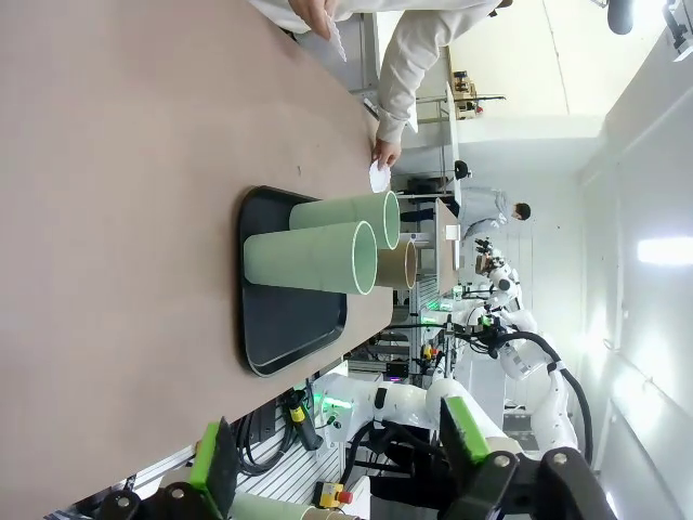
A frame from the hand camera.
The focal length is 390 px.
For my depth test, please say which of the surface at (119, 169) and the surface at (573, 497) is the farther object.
The surface at (119, 169)
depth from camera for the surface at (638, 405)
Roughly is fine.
231 cm
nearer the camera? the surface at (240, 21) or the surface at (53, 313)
The surface at (53, 313)
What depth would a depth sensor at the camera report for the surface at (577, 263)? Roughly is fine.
364 cm
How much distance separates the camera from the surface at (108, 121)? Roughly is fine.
29 cm
